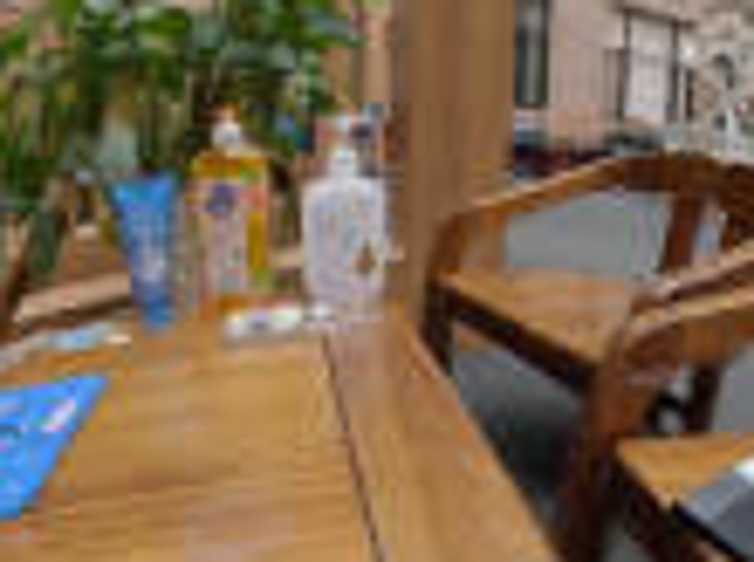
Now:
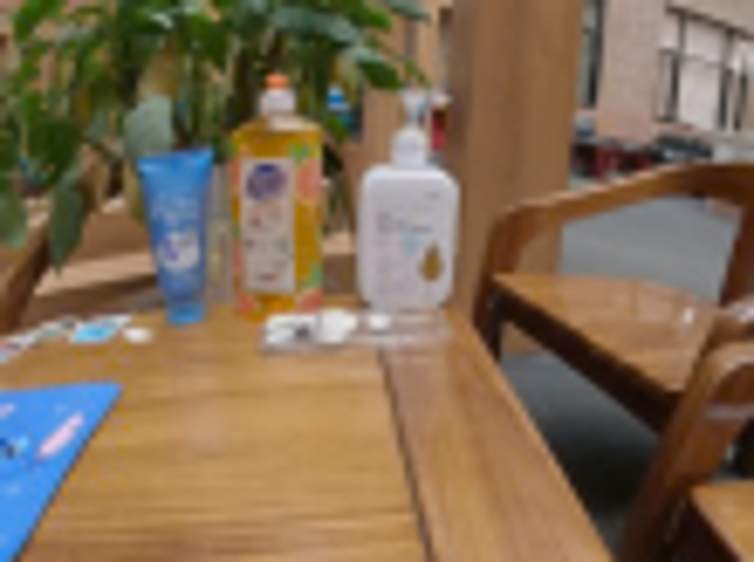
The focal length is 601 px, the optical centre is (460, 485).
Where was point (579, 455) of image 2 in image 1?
[533, 435]
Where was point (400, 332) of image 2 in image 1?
[340, 319]
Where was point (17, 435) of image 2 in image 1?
[21, 420]
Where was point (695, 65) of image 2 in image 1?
[643, 60]
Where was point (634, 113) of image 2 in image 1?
[583, 112]
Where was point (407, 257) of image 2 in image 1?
[345, 256]
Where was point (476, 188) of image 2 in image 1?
[419, 195]
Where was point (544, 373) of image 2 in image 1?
[497, 367]
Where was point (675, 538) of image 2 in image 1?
[607, 494]
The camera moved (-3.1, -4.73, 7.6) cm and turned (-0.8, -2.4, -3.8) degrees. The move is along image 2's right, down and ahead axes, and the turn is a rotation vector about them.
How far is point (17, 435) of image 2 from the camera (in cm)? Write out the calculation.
In image 1: (21, 420)
Lens distortion: too large to triangulate
Depth ≈ 32.8 cm
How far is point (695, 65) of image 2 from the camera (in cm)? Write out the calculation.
In image 1: (643, 60)
Lens distortion: too large to triangulate
Depth ≈ 571.2 cm
